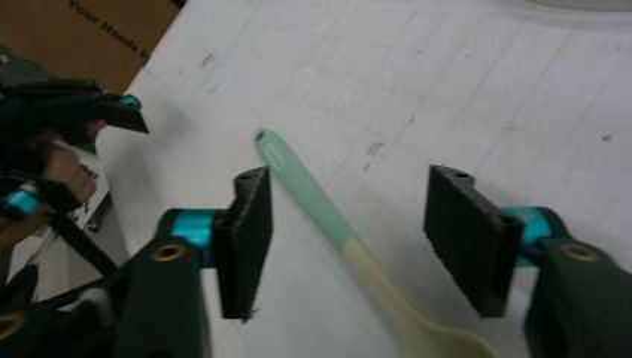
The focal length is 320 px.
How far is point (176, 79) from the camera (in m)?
0.35
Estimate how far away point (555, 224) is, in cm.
7.0
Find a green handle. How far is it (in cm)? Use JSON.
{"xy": [292, 175], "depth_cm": 17.8}
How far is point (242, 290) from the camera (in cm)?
7.3
